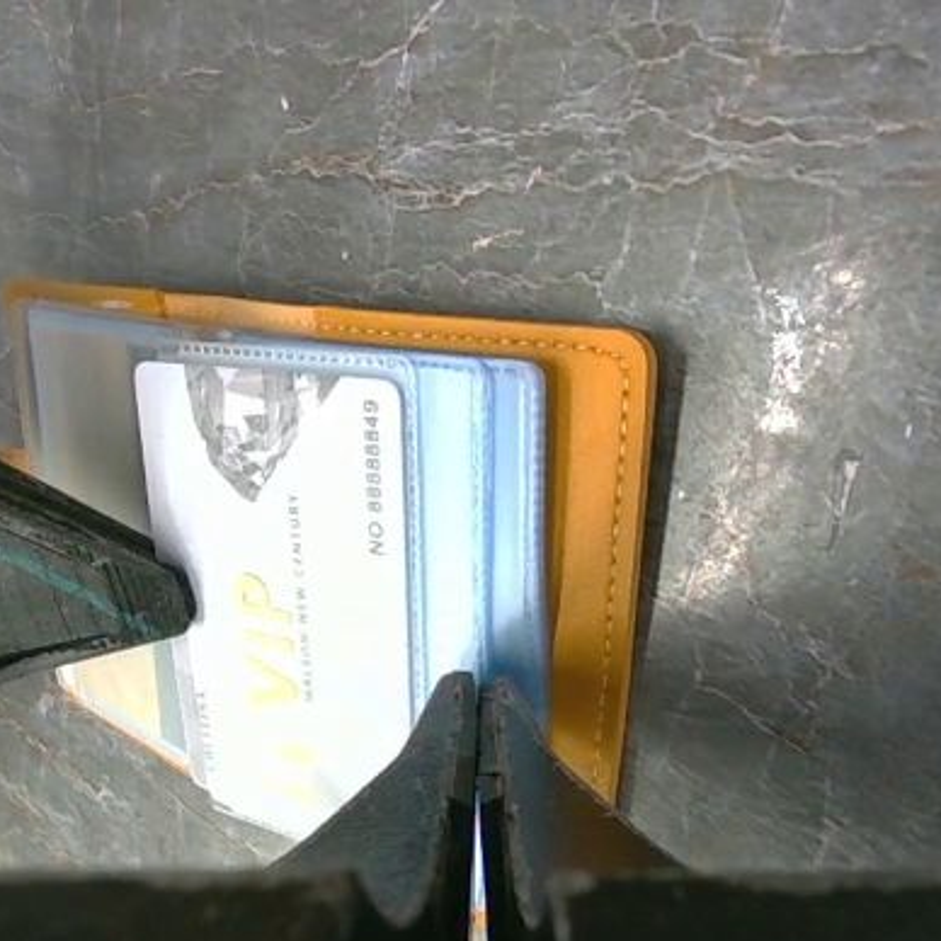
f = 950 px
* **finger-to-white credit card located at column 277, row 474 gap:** 5.1 centimeters.
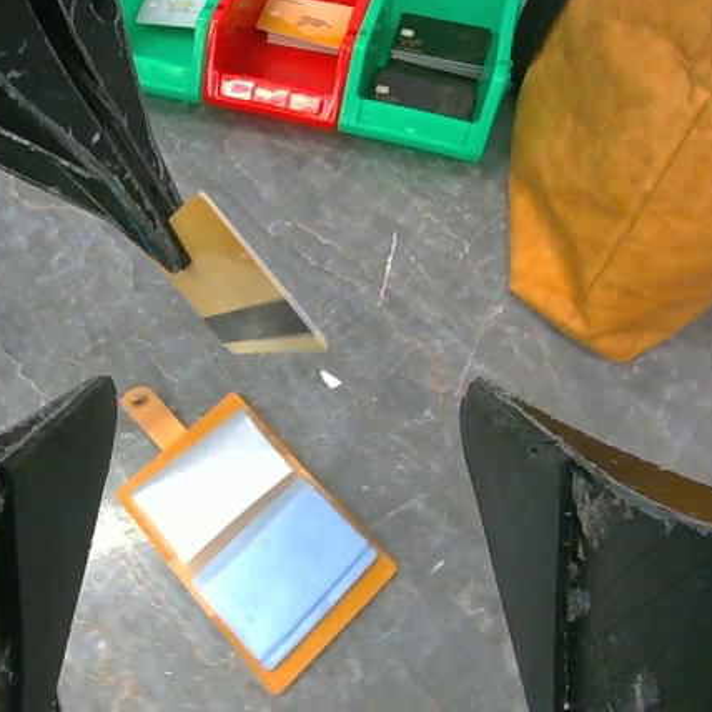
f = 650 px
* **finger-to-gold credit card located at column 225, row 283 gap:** 6.3 centimeters.
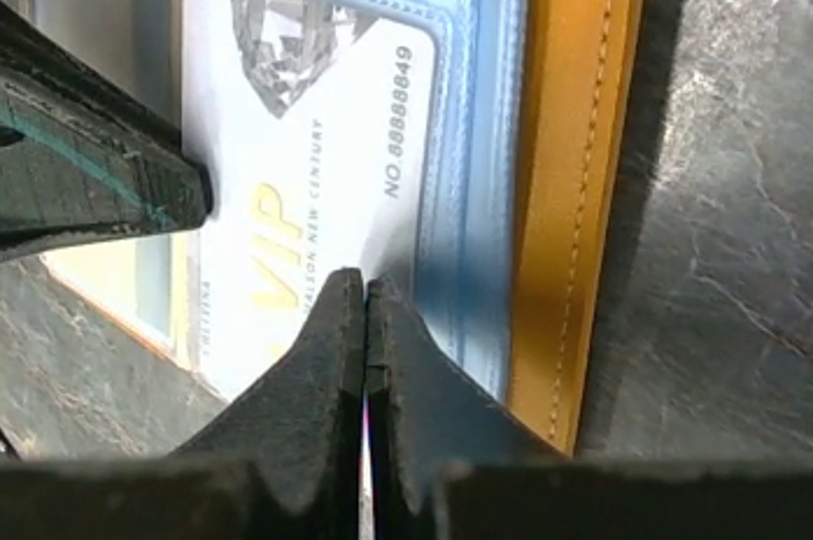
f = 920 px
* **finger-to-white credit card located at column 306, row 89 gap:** 3.5 centimeters.
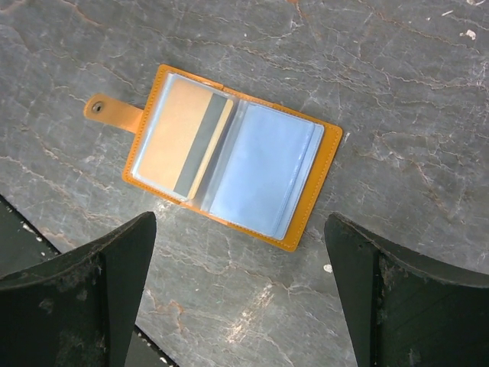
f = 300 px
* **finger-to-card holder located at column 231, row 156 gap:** 9.7 centimeters.
